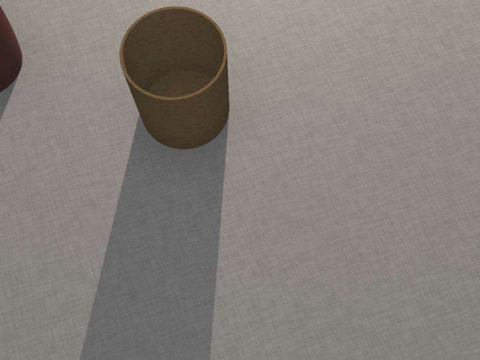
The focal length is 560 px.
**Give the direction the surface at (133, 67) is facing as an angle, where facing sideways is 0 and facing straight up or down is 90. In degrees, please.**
0 degrees.

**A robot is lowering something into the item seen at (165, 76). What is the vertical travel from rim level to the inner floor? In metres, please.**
0.086 metres.

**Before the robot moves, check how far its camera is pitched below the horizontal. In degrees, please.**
71 degrees.

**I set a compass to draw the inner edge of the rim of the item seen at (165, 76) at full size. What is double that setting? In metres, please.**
0.071 metres.

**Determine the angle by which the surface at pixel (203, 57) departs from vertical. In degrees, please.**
0 degrees.

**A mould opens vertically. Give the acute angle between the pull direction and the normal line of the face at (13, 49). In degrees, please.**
85 degrees.

